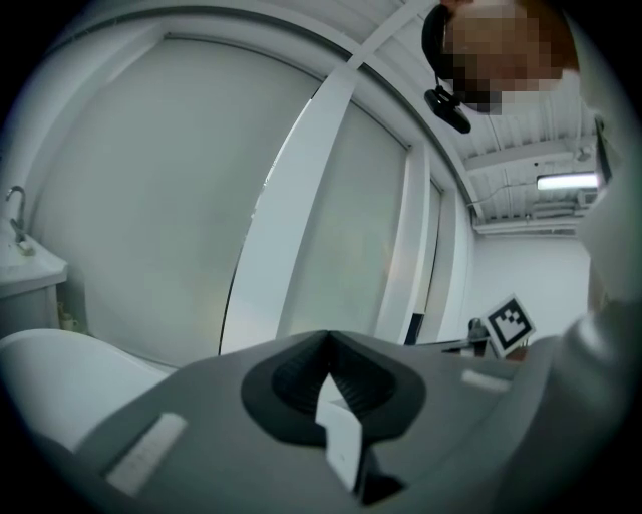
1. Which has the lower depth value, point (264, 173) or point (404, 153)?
point (264, 173)
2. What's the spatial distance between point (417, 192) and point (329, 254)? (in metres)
1.010
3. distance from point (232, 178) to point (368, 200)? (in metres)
0.870
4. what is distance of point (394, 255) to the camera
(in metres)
1.188
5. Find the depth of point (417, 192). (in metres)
1.159
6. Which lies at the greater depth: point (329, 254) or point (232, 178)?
point (329, 254)
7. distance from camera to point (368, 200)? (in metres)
1.033
